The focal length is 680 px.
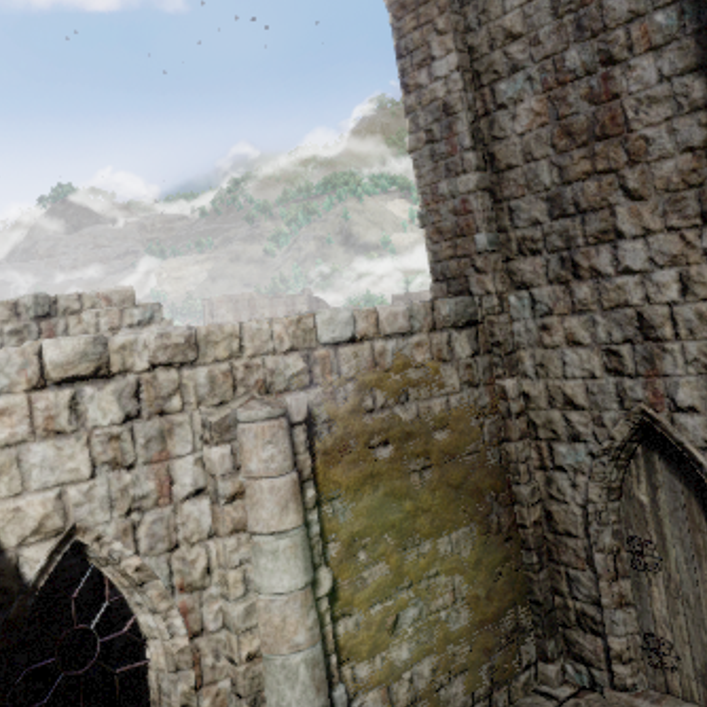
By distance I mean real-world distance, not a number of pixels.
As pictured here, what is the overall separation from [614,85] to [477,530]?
665cm

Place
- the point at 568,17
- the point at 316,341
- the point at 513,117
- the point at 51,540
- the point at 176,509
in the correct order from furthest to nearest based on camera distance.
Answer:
the point at 513,117, the point at 568,17, the point at 316,341, the point at 176,509, the point at 51,540

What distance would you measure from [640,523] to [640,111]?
5804 mm

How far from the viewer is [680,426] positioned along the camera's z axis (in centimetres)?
946

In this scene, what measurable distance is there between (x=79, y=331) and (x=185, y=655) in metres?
5.52

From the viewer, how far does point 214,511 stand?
763cm

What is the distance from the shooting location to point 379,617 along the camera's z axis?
926 cm

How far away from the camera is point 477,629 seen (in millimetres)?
10510

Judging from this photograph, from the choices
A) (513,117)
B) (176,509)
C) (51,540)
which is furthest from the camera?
(513,117)

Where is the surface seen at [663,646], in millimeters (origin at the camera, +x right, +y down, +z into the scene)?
(4285, 4010, 10544)

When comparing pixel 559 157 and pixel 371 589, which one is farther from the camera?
pixel 559 157

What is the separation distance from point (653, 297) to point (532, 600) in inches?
200

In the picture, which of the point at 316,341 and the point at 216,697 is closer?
the point at 216,697

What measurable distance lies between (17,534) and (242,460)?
236cm

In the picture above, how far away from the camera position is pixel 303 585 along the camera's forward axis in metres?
7.80

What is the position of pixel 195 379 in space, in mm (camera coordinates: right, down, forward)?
(-1803, 265, 7617)

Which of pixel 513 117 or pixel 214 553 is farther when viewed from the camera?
pixel 513 117

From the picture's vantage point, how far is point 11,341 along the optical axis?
10056 mm

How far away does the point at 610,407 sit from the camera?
10.2m

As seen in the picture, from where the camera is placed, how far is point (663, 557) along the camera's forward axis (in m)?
10.3

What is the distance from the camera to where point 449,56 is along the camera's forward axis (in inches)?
420

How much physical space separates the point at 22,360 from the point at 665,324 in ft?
25.9

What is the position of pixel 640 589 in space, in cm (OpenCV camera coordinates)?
(405, 329, 1065)
